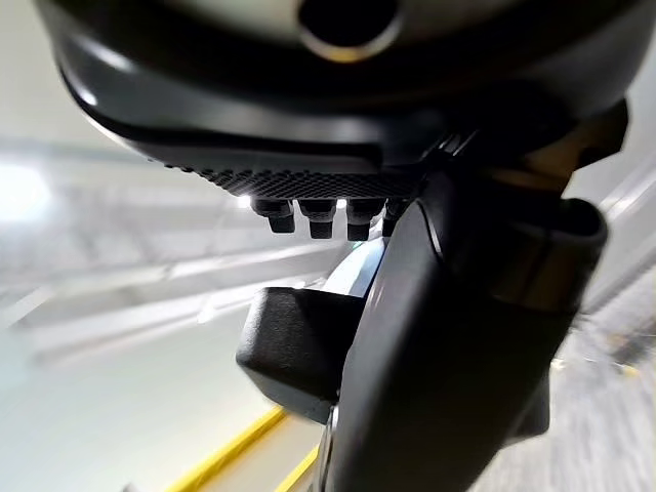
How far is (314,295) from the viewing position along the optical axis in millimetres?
98

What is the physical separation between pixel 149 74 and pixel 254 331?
7.2 cm

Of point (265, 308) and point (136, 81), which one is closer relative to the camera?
point (136, 81)

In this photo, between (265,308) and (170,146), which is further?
(265,308)

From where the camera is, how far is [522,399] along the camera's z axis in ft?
0.197

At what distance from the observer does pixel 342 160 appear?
6.0 centimetres

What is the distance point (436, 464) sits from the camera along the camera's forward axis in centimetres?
6.9

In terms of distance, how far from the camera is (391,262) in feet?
0.220

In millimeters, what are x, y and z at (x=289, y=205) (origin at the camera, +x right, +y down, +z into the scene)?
(-22, -22, 126)

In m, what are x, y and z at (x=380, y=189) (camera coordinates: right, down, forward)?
(0.009, -0.017, 0.076)

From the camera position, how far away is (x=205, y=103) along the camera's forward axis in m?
0.052

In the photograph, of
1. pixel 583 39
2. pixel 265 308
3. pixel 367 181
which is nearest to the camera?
pixel 583 39

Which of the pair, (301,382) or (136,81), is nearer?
(136,81)

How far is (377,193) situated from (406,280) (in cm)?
2.9

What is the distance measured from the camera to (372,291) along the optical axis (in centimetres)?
7.7

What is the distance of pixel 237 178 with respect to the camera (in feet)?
0.258

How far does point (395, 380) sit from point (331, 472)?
0.040m

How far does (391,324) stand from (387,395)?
1.5cm

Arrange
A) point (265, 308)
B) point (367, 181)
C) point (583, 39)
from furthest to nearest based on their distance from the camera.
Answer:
point (265, 308) → point (367, 181) → point (583, 39)

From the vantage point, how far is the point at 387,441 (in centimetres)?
6.8

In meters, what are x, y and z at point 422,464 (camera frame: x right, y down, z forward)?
(0.018, 0.046, 0.069)

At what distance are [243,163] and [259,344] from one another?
0.056 meters

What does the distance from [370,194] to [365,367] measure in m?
0.043
